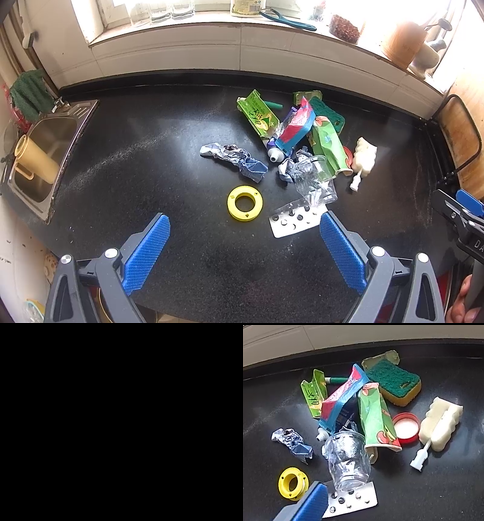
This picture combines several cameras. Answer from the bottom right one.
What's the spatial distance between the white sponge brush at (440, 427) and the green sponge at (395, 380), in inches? approximately 4.5 in
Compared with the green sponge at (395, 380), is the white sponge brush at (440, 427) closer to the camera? yes
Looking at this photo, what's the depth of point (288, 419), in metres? approximately 0.403 m
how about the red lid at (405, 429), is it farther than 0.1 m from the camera yes
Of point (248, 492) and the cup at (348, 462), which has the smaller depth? the cup at (348, 462)
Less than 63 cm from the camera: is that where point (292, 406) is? yes
